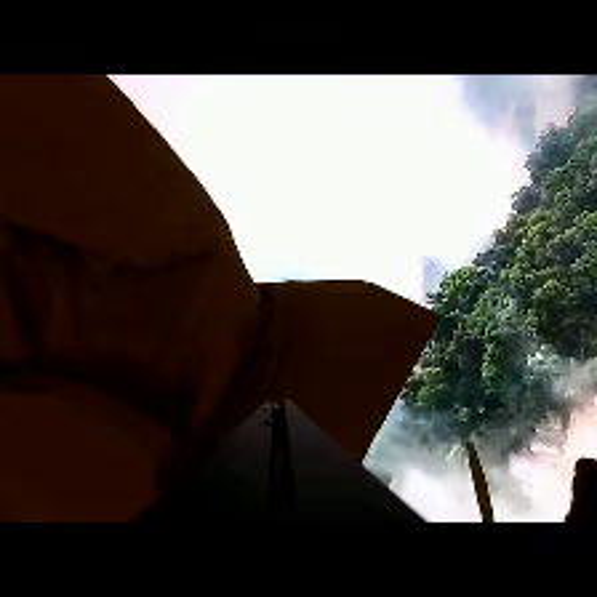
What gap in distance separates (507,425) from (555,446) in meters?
0.036

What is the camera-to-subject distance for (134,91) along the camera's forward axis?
20.94 inches

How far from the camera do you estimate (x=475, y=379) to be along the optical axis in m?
0.449

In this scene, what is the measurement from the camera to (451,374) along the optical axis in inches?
17.75

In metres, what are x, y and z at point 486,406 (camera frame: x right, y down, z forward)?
(0.166, 0.055, 0.448)

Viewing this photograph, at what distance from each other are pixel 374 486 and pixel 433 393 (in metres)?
0.355

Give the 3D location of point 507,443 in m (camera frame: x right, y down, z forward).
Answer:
(0.180, 0.081, 0.444)

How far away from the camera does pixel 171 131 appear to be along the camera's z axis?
1.720 ft

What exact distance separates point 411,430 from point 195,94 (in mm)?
333

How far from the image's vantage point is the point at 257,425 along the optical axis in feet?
0.469

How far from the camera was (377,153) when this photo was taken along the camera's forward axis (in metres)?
0.505

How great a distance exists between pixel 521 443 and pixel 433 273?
143 millimetres

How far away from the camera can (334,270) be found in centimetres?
49.1

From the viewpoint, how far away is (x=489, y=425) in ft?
1.467

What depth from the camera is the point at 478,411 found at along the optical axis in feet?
1.472

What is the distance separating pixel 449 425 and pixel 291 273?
0.551ft

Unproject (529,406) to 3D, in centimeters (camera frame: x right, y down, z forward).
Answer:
(19.6, 5.4, 44.4)
